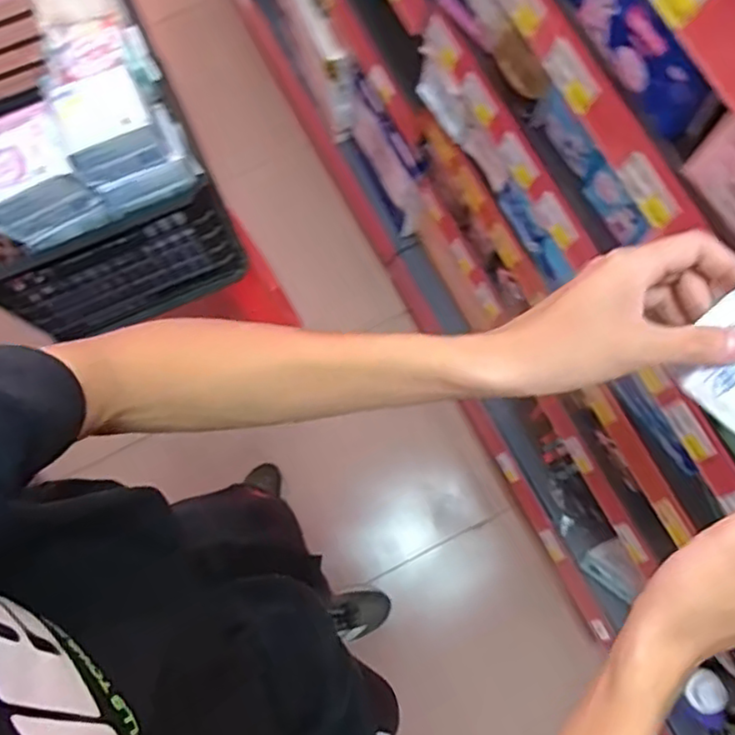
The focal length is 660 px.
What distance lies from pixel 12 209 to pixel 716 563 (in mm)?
798

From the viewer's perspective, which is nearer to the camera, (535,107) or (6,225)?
(535,107)

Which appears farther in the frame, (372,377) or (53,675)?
(372,377)

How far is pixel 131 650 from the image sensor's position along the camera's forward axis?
1.077ft

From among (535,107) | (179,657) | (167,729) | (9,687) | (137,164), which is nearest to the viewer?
(9,687)

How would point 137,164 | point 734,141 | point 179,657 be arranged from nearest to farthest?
point 179,657 → point 734,141 → point 137,164

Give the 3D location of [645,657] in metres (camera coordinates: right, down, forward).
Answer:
(0.132, 0.138, 0.303)

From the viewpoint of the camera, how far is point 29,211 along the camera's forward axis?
794 millimetres

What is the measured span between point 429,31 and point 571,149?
271 mm

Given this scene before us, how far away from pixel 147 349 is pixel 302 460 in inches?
48.24

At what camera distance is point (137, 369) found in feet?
1.196

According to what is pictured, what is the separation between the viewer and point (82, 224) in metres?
0.850

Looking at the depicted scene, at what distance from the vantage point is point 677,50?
467 millimetres

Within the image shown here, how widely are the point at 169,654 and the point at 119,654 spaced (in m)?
0.035

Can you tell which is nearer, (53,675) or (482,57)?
(53,675)

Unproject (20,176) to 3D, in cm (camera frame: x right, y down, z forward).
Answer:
(-39.2, -21.5, 77.4)

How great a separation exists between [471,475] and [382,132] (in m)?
0.743

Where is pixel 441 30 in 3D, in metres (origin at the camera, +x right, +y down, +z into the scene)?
(0.091, -0.407, 0.814)

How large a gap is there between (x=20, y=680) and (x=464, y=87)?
2.488 ft

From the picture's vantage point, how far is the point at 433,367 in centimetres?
35.3

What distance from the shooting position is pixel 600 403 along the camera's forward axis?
3.058 ft

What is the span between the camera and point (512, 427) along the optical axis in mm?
1314

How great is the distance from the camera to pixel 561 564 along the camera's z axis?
4.106 feet
